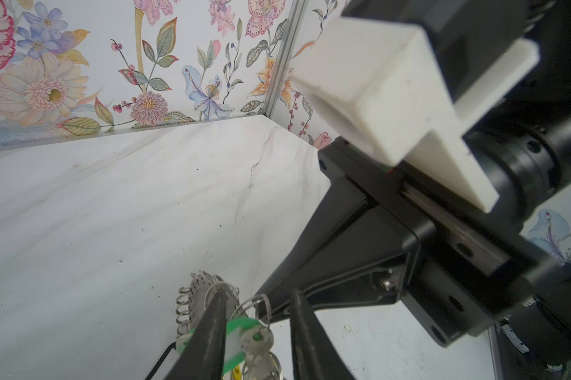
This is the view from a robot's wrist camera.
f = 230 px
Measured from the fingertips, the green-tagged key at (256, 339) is 2.7cm away.
